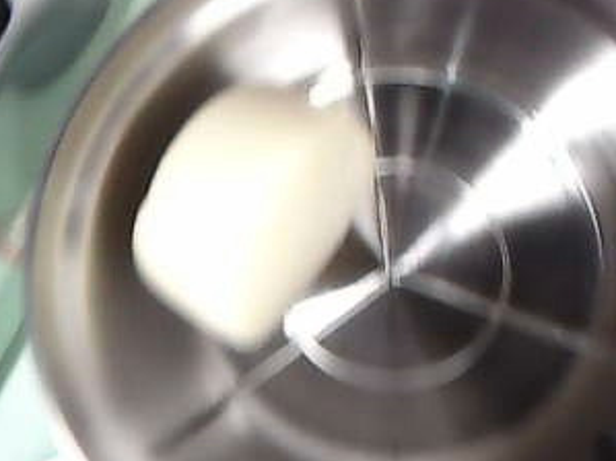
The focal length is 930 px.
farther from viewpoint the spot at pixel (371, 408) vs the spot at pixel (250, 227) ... the spot at pixel (371, 408)
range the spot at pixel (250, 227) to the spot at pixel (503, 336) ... 7.6 centimeters
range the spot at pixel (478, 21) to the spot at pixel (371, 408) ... 10.1 centimeters
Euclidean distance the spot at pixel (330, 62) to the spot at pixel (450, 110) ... 3.4 centimeters
